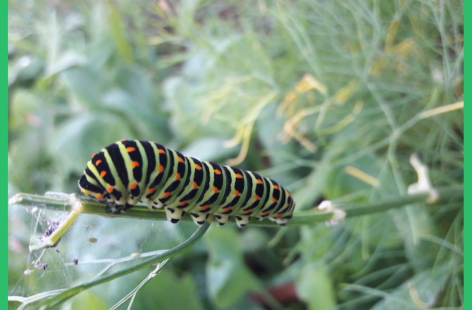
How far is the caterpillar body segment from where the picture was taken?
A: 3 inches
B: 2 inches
A

